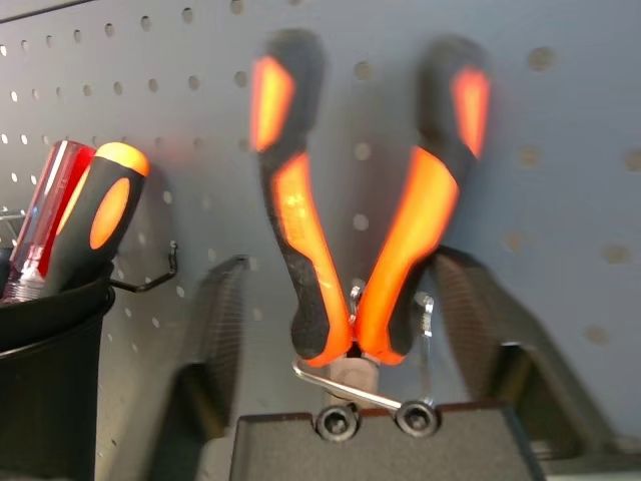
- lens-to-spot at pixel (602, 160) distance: 10.6 centimetres
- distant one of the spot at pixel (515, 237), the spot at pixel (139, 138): the spot at pixel (139, 138)
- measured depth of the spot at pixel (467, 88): 10.4 centimetres
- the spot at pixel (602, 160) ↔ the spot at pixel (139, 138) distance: 18.2 centimetres
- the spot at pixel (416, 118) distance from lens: 12.4 centimetres
